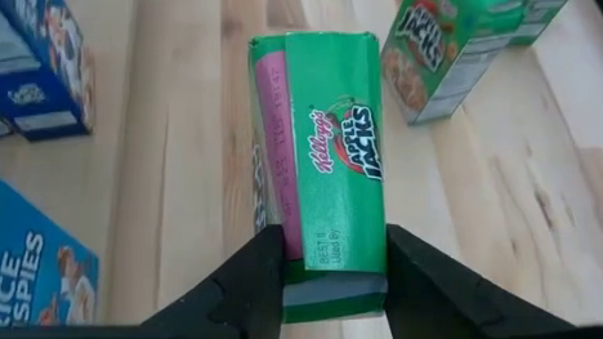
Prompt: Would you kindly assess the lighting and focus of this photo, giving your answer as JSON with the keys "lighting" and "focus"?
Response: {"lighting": "bright", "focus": "slightly soft"}

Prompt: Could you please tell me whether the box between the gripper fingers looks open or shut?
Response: The box between the gripper fingers looks shut.

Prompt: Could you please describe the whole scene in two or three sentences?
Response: Dark gripper fingers are at a green Kellogg's Apple Jacks box above a light wooden surface. More green packaging is at the upper right, including another Apple Jacks box. Blue boxes are along the left edge, one of them partly showing the words Rice Krispies.

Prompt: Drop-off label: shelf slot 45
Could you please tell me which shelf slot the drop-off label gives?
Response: The drop-off label gives shelf slot 45.

Prompt: What's the range from the camera to the spot at (x=133, y=218)?
Response: 30.3 cm

Prompt: How far away does the green cereal box seen at (x=318, y=156) sit from the point where this was shot?
Response: 10.2 cm

